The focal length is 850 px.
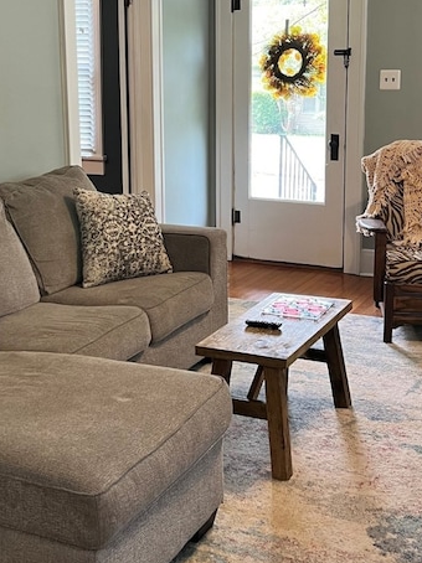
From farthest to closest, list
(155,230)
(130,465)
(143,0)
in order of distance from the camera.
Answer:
(143,0)
(155,230)
(130,465)

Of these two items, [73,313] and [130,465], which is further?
[73,313]

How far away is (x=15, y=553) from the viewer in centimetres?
210

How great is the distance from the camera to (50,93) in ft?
13.6

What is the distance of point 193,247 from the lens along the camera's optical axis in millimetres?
3910

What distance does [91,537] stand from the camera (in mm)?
1985

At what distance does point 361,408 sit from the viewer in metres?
3.51

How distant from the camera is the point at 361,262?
5601 mm

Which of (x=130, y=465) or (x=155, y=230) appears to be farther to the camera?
(x=155, y=230)

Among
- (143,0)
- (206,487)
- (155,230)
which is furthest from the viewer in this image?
(143,0)

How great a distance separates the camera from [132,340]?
320 centimetres

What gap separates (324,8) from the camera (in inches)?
209

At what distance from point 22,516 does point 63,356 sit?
2.38 ft

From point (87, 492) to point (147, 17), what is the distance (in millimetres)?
3611

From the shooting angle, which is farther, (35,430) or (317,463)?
(317,463)

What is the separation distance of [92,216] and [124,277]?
304 mm

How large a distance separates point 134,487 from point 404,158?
304cm

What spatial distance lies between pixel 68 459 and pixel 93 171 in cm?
386

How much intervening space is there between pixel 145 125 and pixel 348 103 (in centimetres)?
131

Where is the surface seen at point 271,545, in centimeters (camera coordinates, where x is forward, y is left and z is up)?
(258, -17, -76)

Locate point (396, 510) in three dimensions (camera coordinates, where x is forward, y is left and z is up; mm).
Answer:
(2770, -574, -704)

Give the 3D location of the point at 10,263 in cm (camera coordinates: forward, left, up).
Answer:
(330, 78, 7)

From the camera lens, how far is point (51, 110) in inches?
164
